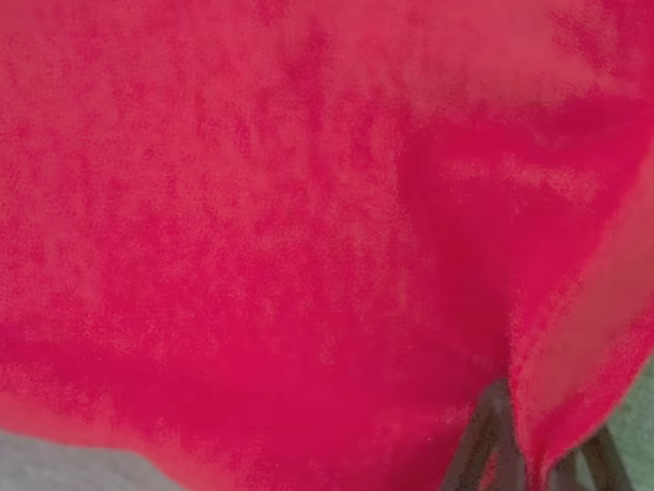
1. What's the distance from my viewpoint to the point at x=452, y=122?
0.089 m
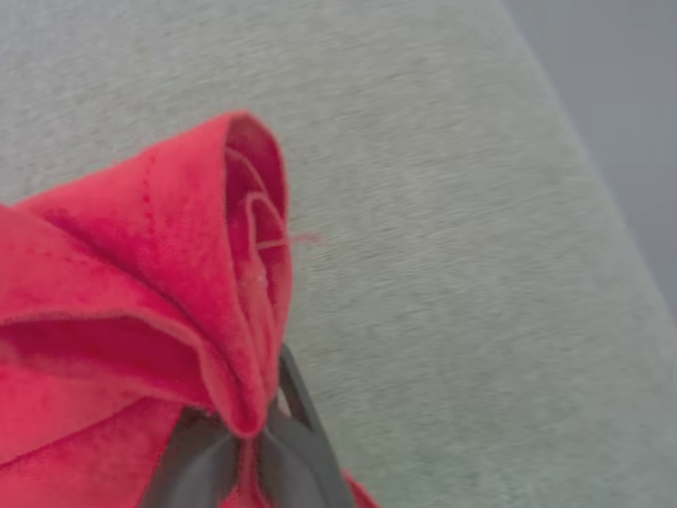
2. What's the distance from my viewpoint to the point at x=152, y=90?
0.192 m
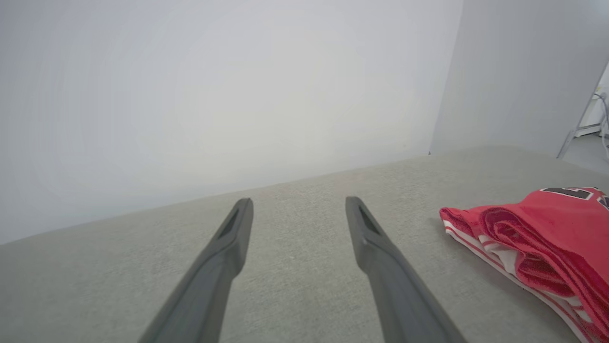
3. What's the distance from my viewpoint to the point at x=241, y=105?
0.458 m
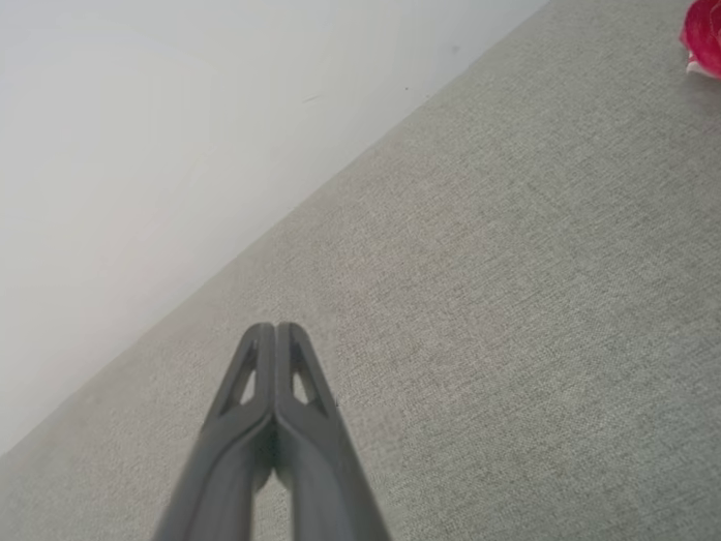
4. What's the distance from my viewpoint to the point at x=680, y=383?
0.177 m
